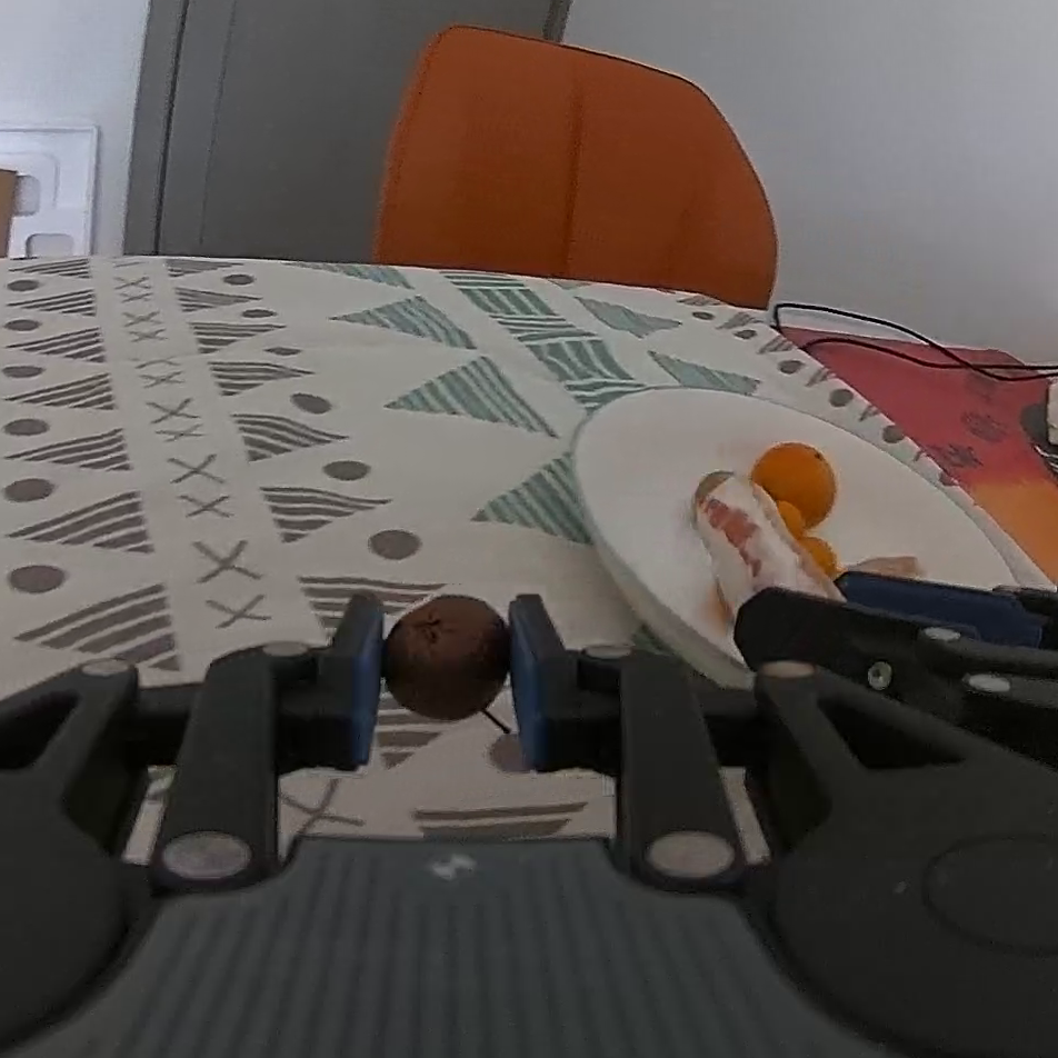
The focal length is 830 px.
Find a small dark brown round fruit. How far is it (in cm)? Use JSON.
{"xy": [449, 647], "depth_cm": 12.7}
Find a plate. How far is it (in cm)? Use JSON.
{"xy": [647, 446], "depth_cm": 34.4}
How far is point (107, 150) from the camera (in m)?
1.493
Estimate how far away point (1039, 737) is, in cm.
8.8
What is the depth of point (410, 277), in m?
0.528
